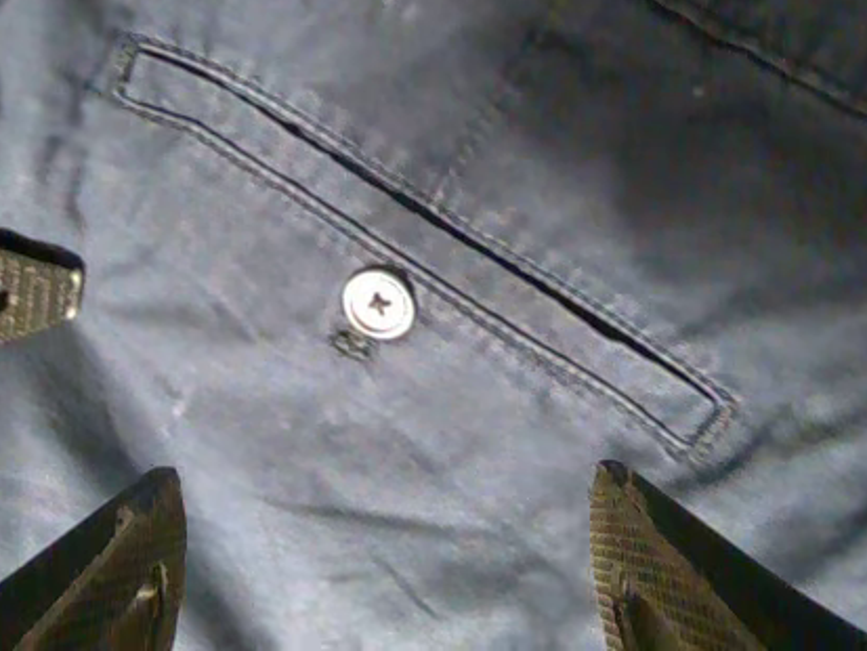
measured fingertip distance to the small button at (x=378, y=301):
7.1 cm
